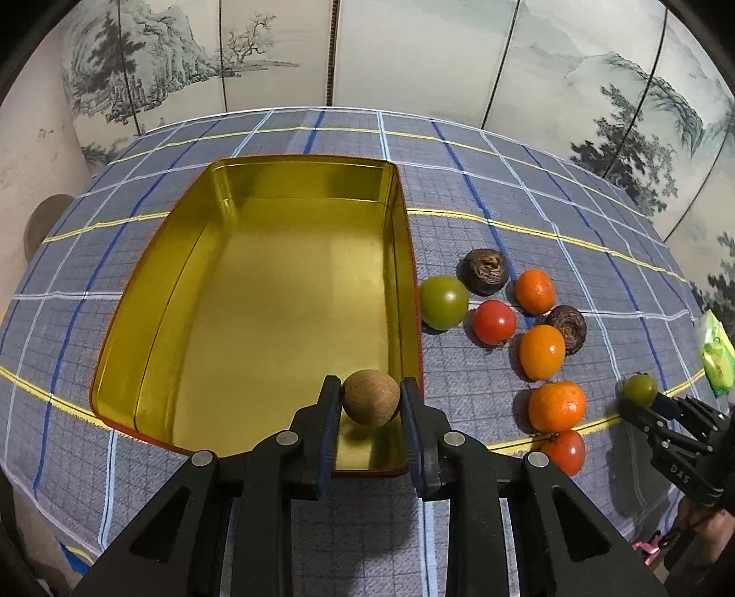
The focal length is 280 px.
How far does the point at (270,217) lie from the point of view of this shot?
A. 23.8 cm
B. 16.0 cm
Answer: A
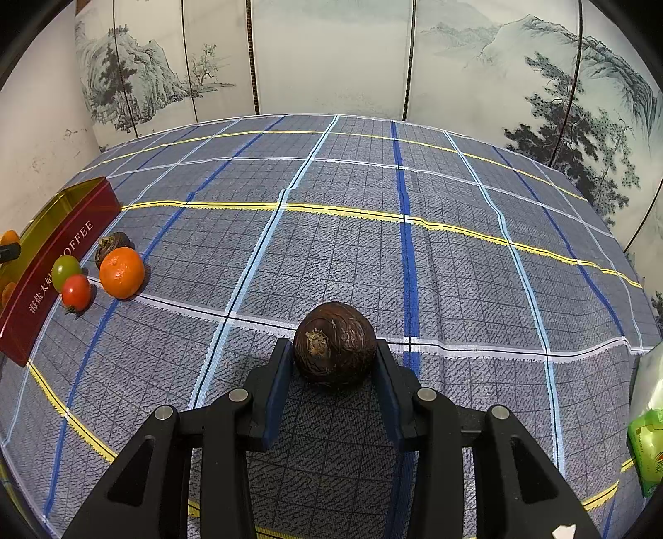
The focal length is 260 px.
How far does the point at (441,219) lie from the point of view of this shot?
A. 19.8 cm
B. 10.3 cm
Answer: A
